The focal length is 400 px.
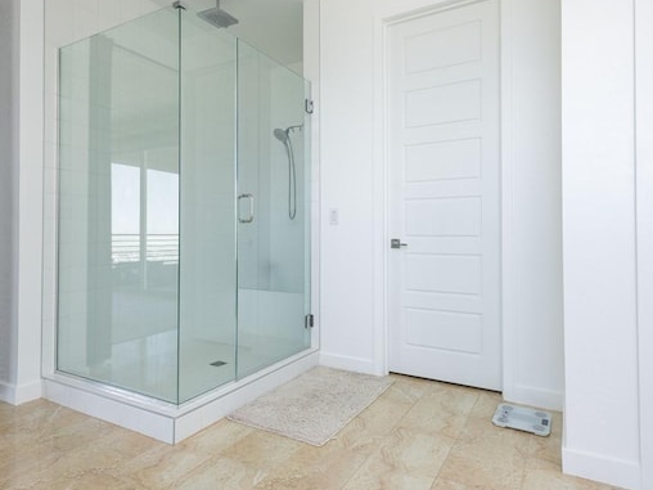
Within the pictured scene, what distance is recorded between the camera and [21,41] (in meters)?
2.32

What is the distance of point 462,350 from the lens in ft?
8.22

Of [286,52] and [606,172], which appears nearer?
[606,172]

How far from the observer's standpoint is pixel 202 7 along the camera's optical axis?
10.3 ft

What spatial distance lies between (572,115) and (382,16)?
1.63 m

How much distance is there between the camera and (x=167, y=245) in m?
2.18

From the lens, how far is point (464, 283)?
2.49 m

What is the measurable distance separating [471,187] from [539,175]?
0.40m

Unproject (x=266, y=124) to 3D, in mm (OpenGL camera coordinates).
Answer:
(-397, 814, -2717)

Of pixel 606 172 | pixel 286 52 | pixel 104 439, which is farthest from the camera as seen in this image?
pixel 286 52

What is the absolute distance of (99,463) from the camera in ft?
5.68

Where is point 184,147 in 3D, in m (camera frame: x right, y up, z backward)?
(-0.77, 0.53, -2.22)

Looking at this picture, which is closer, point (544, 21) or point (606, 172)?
point (606, 172)

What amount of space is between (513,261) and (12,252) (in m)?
2.83

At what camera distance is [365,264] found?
2.75 metres

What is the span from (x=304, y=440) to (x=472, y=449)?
76cm

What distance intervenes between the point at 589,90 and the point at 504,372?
1538 millimetres

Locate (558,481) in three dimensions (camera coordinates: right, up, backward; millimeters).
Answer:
(901, -917, -1525)

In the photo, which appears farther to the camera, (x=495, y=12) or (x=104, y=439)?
(x=495, y=12)

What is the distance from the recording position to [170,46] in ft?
7.02

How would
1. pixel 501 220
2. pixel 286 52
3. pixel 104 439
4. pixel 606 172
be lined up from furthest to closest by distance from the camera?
pixel 286 52 > pixel 501 220 > pixel 104 439 > pixel 606 172

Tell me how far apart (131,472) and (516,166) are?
2361 millimetres

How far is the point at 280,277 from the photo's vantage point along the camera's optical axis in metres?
2.84
